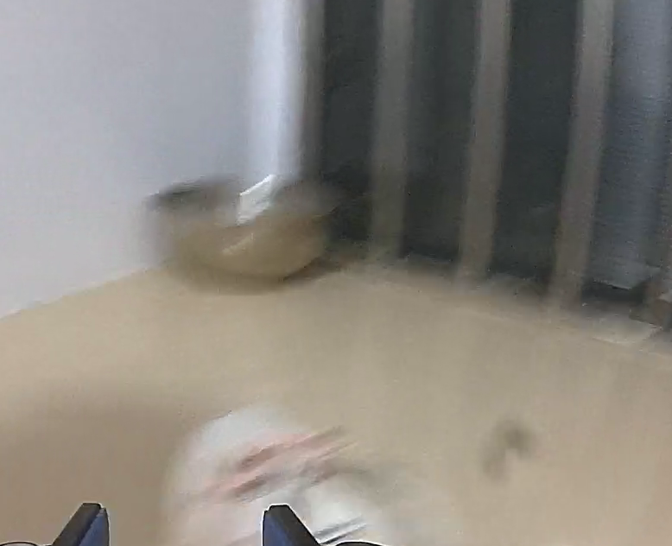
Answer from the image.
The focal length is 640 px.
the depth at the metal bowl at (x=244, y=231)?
764 millimeters

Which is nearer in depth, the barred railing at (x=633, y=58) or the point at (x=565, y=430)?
the point at (x=565, y=430)

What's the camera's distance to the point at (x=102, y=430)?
435 millimeters

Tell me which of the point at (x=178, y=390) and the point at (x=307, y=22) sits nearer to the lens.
the point at (x=178, y=390)

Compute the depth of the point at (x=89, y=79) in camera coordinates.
698 millimeters

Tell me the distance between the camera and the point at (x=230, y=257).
779 millimeters

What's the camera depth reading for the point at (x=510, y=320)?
771 millimeters

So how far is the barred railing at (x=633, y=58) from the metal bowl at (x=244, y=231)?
560 millimeters

